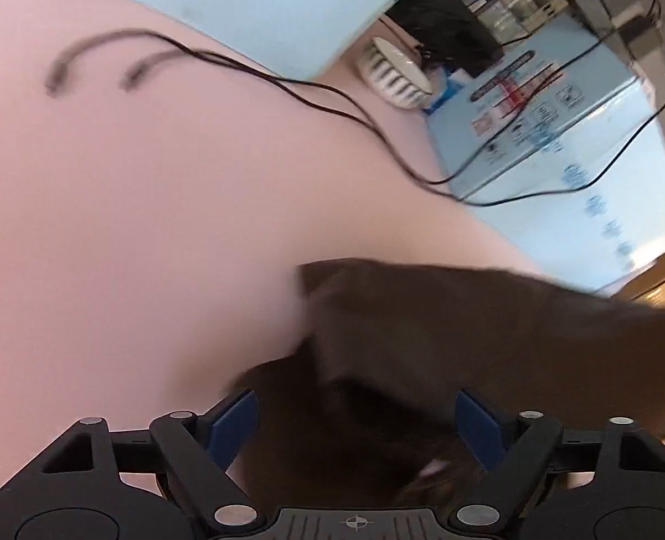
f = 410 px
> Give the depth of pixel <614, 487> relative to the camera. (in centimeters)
5.5 centimeters
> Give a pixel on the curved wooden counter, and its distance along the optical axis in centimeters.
no curved wooden counter visible
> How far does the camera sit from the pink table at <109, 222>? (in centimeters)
17.5 centimeters
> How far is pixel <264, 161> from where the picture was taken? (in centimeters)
27.3 centimeters
